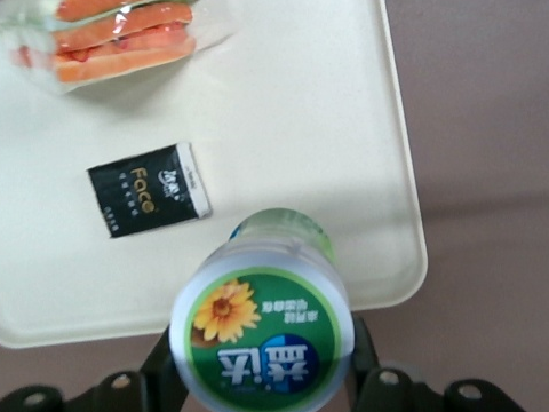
Estimate how far from the lens the tray at (307,92) is. (in inches)
Answer:
The photo places the tray at (307,92) at a depth of 11.8 inches.
I'm checking: the surface at (102,242) further than 7 inches from the camera?
Answer:
Yes.
From the camera, how far is the surface at (98,100) in inches?
Answer:
The z-distance from the camera to the surface at (98,100) is 13.1 inches.
